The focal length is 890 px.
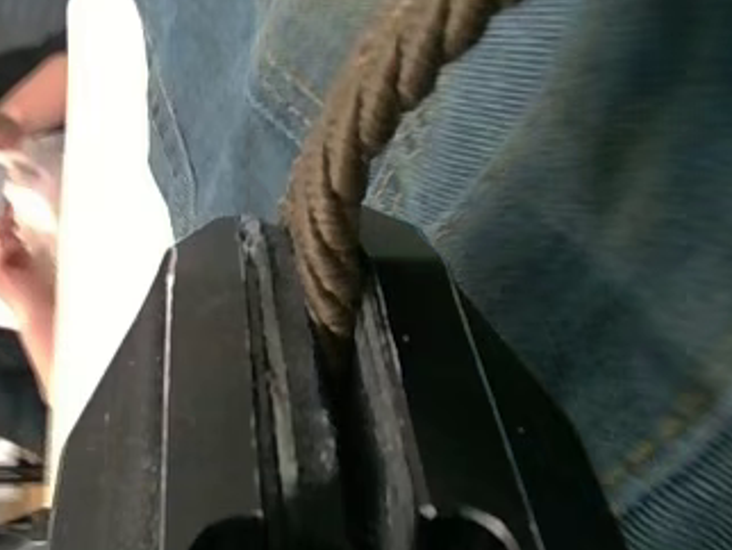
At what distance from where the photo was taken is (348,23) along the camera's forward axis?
175mm

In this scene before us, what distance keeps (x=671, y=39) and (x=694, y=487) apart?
4.4 cm

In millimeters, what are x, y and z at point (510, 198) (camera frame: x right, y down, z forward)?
(17, -10, 112)

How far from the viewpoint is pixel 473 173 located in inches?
4.66

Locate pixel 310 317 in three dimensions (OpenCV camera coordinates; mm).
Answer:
(-5, 3, 74)

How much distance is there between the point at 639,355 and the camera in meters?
0.096

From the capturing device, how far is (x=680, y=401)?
9.3 centimetres

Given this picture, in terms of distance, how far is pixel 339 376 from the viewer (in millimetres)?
74

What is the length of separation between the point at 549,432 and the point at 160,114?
285 mm

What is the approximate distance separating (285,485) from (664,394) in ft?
0.158

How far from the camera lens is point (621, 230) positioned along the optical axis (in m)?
0.097

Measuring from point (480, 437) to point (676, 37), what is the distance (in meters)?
0.047

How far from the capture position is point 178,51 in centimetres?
30.4

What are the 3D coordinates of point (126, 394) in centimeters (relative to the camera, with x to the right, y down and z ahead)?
(-1.8, 0.9, 6.6)

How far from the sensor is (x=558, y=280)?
10.6 centimetres

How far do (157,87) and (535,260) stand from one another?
0.253 m

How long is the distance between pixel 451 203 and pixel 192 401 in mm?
68

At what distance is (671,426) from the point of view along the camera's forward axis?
0.094m
